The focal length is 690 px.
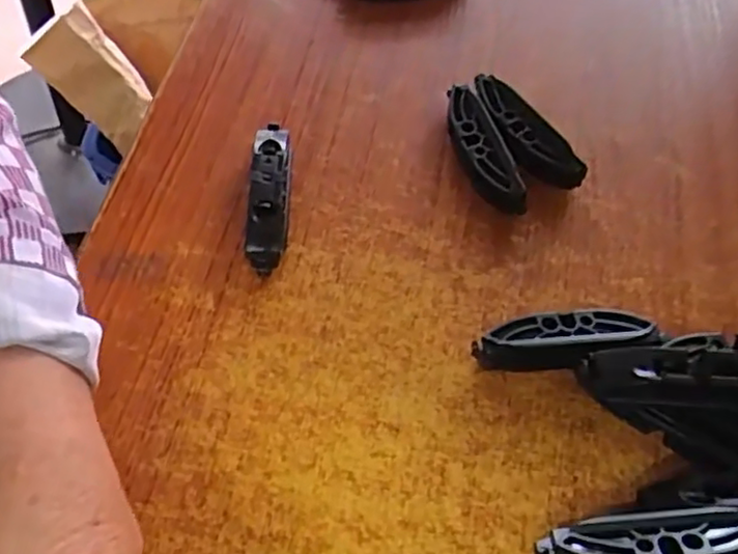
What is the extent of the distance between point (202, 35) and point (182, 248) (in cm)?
13.2

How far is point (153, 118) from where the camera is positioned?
358mm

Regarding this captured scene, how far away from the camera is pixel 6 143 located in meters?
0.26

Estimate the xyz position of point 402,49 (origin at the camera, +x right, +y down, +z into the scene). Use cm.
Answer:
(1.9, -13.0, 39.3)

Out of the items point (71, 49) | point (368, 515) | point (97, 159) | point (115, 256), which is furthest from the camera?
point (97, 159)

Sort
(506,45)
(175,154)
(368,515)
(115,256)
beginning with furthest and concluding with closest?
(506,45) > (175,154) > (115,256) > (368,515)

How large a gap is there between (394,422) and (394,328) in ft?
0.14

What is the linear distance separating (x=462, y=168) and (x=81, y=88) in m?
0.46

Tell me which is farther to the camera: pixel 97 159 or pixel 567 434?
pixel 97 159

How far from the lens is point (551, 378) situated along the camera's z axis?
0.966 ft

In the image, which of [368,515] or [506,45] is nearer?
[368,515]

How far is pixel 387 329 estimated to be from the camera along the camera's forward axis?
11.99 inches

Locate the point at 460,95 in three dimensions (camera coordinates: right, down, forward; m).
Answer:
(0.047, -0.093, 0.356)

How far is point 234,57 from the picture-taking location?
375 millimetres

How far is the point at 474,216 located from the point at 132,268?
16.3 centimetres

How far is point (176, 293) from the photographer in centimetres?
30.8

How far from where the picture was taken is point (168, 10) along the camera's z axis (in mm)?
710

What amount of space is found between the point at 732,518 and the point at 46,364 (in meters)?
0.24

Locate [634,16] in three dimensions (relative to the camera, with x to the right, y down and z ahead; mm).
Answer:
(157, -154, 407)

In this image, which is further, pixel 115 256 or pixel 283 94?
pixel 283 94

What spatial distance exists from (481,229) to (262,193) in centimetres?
10.6

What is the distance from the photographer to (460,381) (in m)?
0.29

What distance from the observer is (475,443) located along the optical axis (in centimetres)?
27.9
